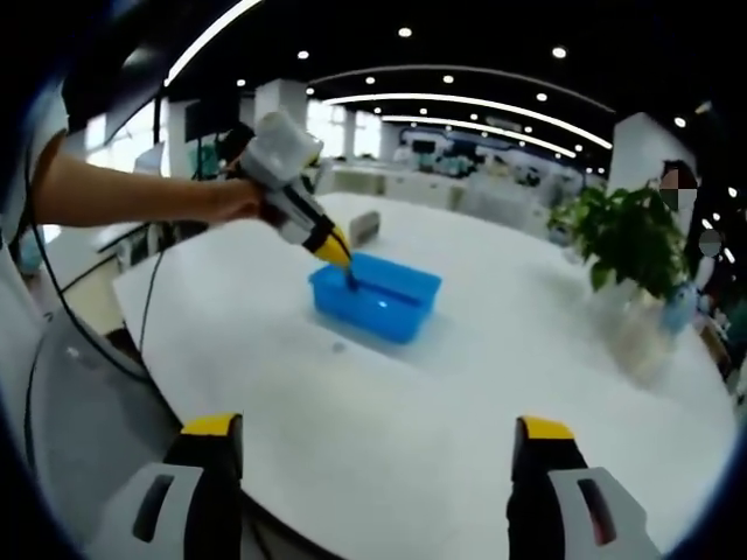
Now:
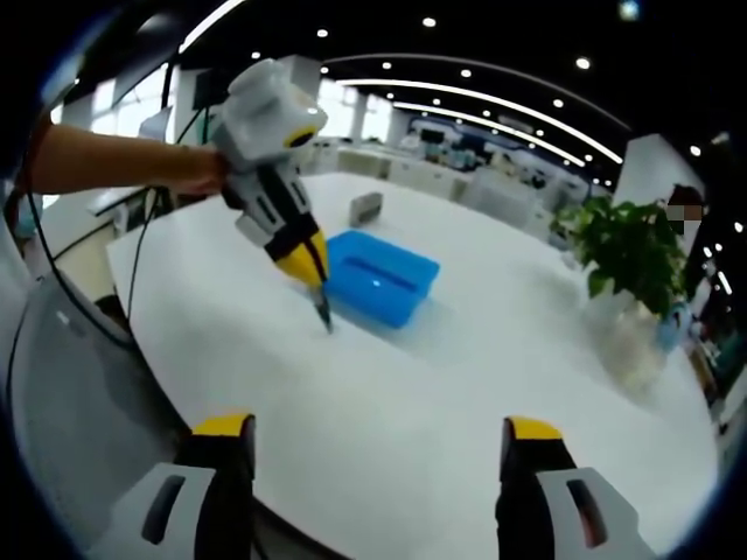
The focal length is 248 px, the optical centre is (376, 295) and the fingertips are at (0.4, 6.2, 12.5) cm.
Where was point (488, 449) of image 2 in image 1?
[500, 449]
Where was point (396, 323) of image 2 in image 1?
[402, 339]
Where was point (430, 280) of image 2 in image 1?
[433, 294]
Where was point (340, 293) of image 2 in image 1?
[345, 315]
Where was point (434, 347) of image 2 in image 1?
[440, 358]
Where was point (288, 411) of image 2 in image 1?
[299, 428]
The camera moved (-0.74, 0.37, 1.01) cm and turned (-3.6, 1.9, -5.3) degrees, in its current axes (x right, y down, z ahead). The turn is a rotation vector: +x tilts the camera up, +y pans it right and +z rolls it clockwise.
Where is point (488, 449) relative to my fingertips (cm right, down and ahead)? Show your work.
In image 1: (500, 449)
Lens distortion: too large to triangulate
Depth by eye ≈ 19.2 cm
Right of the camera ≈ 11.0 cm
Down from the camera ≈ 15.3 cm
From the fingertips = (right, down, depth) - fingertips = (11.0, 15.3, 19.2) - (0.4, 6.2, 12.5) = (10.6, 9.1, 6.7) cm
Between the fingers? no
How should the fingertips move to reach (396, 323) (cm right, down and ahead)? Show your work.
In image 1: (402, 339)
Lens distortion: small
Corrected for the turn = (402, 339) rotated by (3.6, -1.9, 5.3) degrees = (390, 325)
Shift in x = 390 - 396 = -6 px, too small to triangulate
Depth by eye ≈ 31.3 cm
Right of the camera = (x - centre x) * depth / focal length = (396 - 376) * 31.3 / 248 = 2.5 cm
Down from the camera = (y - centre y) * depth / focal length = (323 - 295) * 31.3 / 248 = 3.5 cm
From the fingertips = (right, down, depth) - fingertips = (2.5, 3.5, 31.3) - (0.4, 6.2, 12.5) = (2.1, -2.7, 18.8) cm
Between the fingers? no
